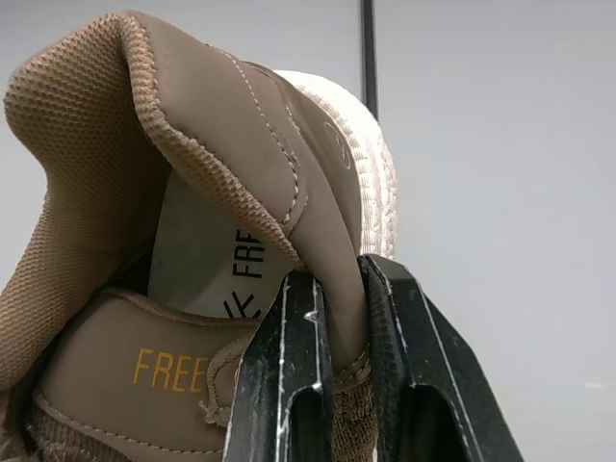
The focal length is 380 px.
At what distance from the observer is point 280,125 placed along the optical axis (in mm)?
79

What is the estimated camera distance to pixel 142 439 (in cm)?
9.1

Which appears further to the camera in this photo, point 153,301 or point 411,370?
point 153,301

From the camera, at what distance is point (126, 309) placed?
0.337ft

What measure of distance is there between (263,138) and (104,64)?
31mm

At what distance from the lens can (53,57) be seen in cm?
6.4

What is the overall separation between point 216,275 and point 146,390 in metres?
0.039

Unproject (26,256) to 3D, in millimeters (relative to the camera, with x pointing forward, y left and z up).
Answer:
(93, 70, -6)

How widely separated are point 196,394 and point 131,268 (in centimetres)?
4.7

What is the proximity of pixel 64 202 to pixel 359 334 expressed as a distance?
0.073 meters

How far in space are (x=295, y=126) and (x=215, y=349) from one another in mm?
58

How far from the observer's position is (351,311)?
3.25 inches

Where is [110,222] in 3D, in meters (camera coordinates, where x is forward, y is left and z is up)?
(0.098, 0.052, 0.003)

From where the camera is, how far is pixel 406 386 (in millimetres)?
61

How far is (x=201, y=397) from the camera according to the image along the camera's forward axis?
0.091 m

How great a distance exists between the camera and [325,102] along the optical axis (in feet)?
0.425

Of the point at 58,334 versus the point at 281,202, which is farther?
the point at 58,334

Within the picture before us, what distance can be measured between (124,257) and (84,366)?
31 millimetres

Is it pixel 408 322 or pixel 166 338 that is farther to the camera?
pixel 166 338

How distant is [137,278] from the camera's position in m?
0.117

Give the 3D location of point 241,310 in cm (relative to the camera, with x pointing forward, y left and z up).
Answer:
(12.1, 2.1, -2.4)
